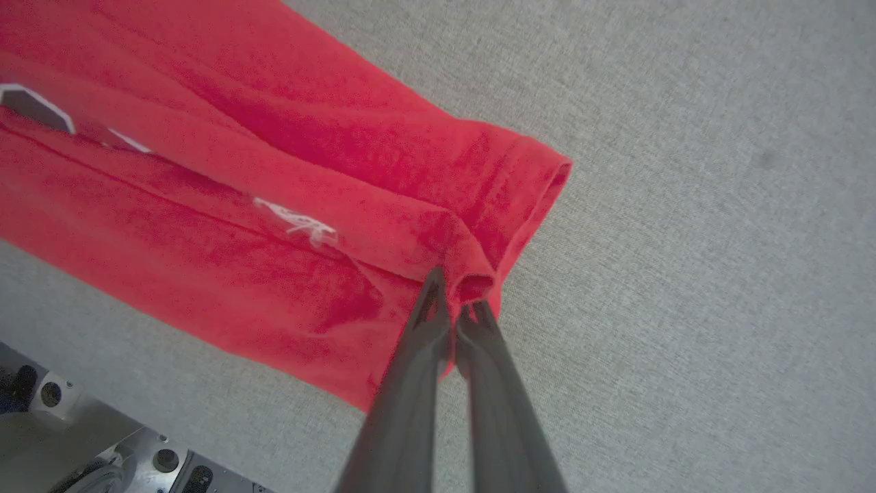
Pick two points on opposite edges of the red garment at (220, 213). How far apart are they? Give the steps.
True span ≈ 13.7 cm
Edge pixels: (164, 321), (318, 28)
Span in pixels = √((318 − 164)² + (321 − 28)²) = 331 px
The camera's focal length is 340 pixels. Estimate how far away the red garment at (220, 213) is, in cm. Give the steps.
Distance from the camera = focal length × true span ÷ span in pixels = 340 × 13.7 ÷ 331 = 14.1 cm
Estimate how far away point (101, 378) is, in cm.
14.5
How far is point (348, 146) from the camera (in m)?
0.132
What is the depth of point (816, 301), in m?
0.155
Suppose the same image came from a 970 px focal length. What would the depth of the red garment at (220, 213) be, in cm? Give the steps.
Distance from the camera = focal length × true span ÷ span in pixels = 970 × 13.7 ÷ 331 = 40.1 cm
